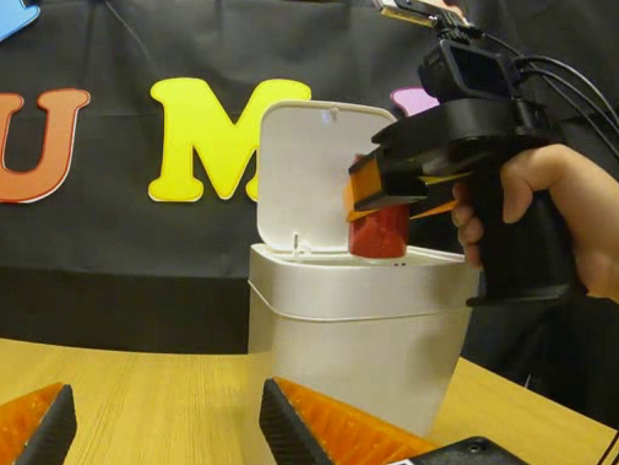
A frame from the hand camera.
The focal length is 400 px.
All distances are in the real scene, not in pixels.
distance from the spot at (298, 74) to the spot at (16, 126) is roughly 64.0 cm
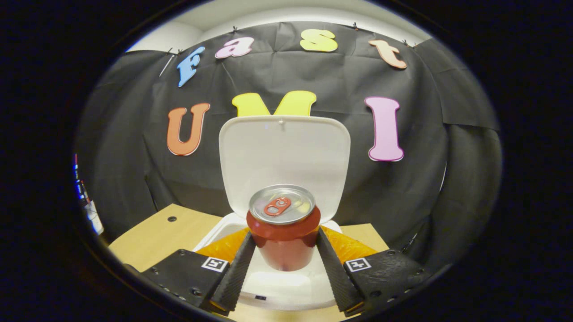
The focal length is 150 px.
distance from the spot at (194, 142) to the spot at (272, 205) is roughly 66.7 cm
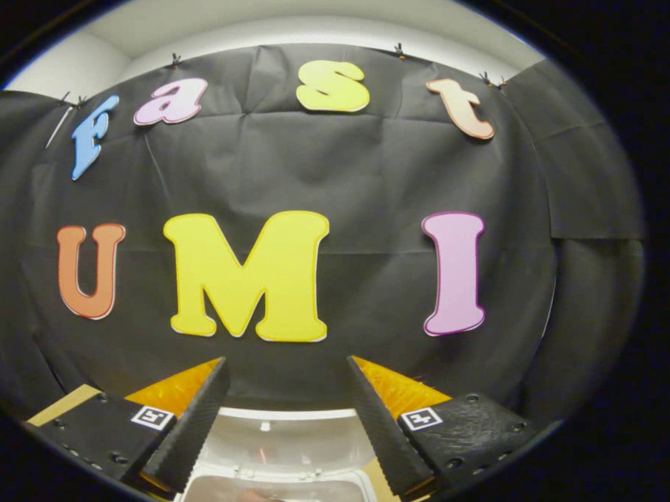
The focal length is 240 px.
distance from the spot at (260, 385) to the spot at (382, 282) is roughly 37.5 cm
